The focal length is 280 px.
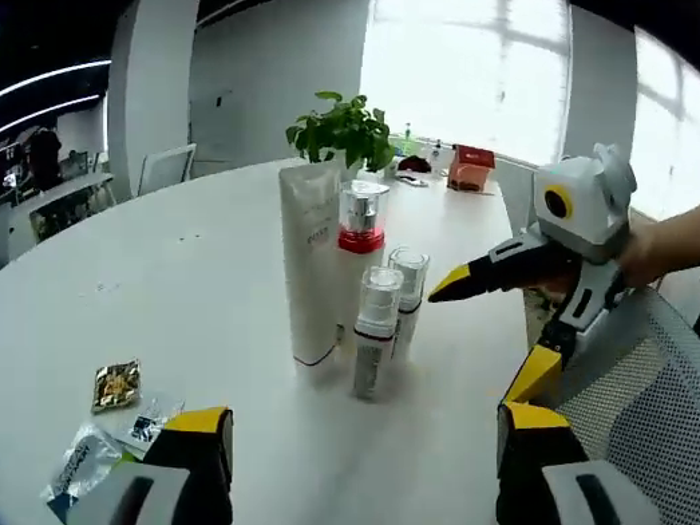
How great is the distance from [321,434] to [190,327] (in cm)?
20.3

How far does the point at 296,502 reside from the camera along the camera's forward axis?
0.142 m

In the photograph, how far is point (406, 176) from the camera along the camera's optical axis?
121.3 centimetres

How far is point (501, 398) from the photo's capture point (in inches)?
9.07

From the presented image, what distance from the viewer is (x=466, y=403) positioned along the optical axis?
227 mm

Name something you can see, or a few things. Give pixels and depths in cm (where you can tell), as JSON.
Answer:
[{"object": "mesh chair", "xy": [652, 402]}, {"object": "potted plant", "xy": [344, 127], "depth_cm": 84.8}, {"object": "white round table", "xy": [197, 268], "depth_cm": 41.0}, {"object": "tall white tube", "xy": [311, 261], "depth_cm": 18.2}, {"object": "red box", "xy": [471, 168], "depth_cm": 109.2}, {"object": "plastic packet", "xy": [97, 449]}]

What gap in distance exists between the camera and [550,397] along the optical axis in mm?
149

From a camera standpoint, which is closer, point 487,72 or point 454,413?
point 454,413

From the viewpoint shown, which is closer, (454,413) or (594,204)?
(594,204)

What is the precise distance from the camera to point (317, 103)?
7.816 feet

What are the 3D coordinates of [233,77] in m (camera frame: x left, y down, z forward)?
(1.349, -2.138, 2.536)

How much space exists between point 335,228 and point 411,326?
0.341 ft

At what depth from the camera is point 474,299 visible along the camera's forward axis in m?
0.387

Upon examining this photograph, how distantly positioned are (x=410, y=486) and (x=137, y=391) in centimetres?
26.2

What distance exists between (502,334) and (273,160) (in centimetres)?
292.9

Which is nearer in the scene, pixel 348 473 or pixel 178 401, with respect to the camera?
pixel 348 473

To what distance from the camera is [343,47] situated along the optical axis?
206.2cm

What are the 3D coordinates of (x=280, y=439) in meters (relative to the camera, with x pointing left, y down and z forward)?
(0.058, 0.140, 0.189)
